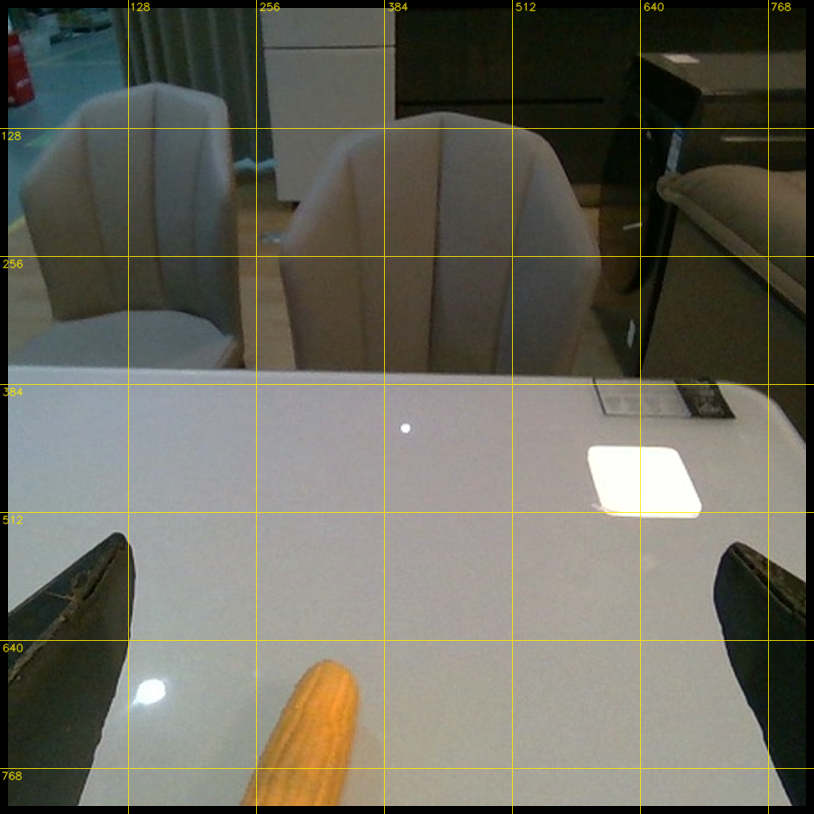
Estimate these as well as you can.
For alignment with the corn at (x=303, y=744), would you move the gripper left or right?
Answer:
Left, no doubt.
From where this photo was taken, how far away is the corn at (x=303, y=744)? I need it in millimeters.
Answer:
Around 373 mm.
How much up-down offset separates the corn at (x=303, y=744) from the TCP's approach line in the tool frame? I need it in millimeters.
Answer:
About 273 mm down.
